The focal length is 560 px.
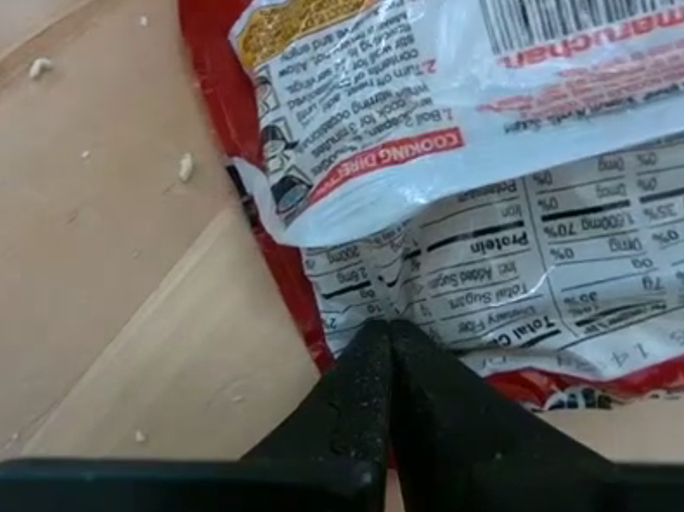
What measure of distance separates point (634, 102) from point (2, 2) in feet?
0.353

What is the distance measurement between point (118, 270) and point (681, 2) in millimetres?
98

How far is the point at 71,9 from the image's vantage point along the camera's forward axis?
9.6cm

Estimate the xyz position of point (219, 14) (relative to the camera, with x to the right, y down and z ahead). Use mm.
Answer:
(-24, -46, 106)

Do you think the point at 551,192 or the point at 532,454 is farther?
the point at 551,192

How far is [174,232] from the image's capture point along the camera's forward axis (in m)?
0.093

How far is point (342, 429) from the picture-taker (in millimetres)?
65

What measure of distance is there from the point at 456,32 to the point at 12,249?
79 mm

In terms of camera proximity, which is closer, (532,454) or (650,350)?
(532,454)

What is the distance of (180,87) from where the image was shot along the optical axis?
10.1 cm

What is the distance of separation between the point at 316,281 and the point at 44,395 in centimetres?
4.6

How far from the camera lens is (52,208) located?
8.8 centimetres

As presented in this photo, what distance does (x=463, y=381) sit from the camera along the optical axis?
0.259ft

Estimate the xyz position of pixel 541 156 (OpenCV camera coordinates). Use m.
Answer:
(0.033, -0.016, 0.093)

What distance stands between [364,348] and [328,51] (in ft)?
0.173

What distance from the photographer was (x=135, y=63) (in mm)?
98

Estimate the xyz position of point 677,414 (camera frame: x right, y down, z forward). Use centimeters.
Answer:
(6.9, 3.3, 11.7)

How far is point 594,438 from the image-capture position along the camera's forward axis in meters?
0.110

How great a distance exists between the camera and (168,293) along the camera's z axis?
9.1 cm

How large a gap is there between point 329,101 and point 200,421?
0.190 ft
